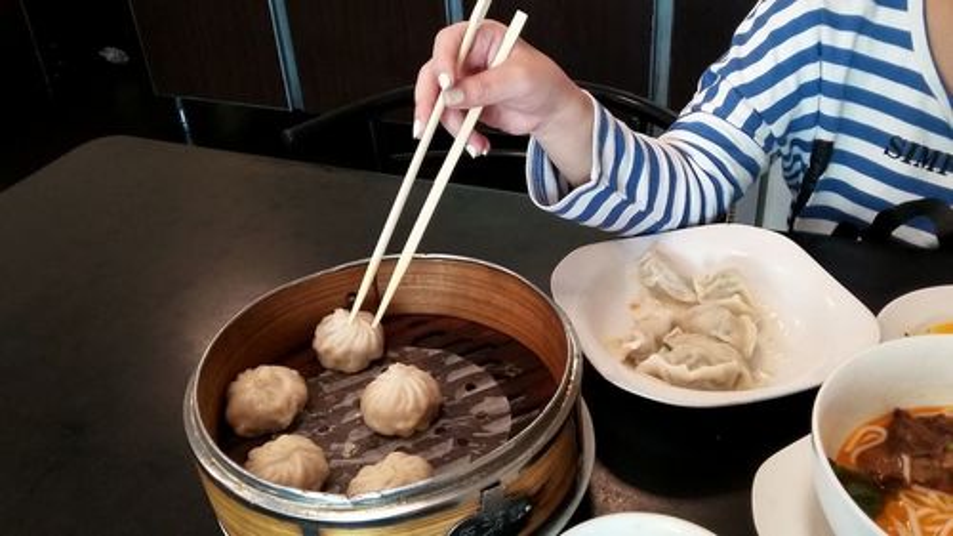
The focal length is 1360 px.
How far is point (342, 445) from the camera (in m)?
0.771
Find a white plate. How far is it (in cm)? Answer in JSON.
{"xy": [708, 250], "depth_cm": 91.0}
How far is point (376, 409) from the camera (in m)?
0.762
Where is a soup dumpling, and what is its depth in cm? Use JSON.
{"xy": [290, 462], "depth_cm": 72.5}
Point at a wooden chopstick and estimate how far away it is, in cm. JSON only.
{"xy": [445, 172], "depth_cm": 78.1}
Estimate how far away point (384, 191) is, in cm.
105.4
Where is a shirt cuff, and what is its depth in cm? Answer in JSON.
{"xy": [551, 178], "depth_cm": 91.0}
